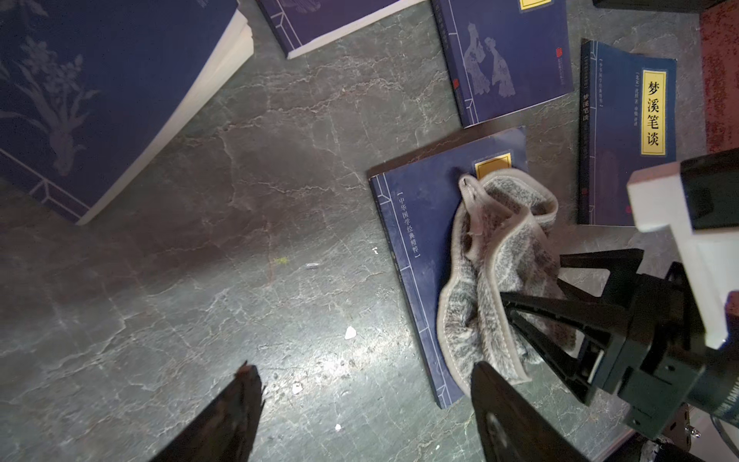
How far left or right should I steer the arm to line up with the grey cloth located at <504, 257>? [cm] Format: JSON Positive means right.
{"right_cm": 11.0}
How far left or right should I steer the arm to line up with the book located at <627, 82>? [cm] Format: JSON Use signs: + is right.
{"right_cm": 30.0}
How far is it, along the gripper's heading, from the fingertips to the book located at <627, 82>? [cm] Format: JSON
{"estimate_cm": 27.3}
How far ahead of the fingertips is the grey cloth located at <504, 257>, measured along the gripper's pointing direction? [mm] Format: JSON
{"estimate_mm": 113}
